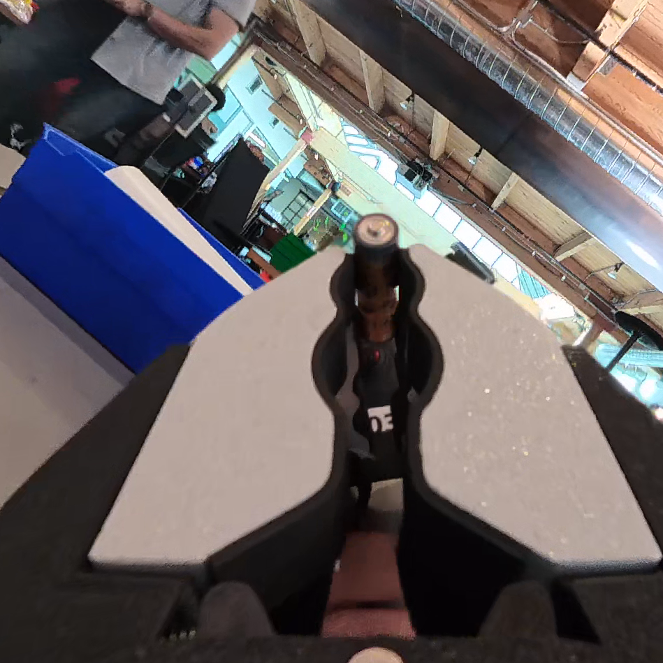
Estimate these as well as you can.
[INFO] camera depth of the blue bin near (105, 263): 45 cm
[INFO] pixel (137, 143) camera range: 343 cm
[INFO] the small battery near (376, 263) camera range: 12 cm
[INFO] pixel (234, 407) range from camera: 8 cm
[INFO] range to pixel (310, 399): 9 cm
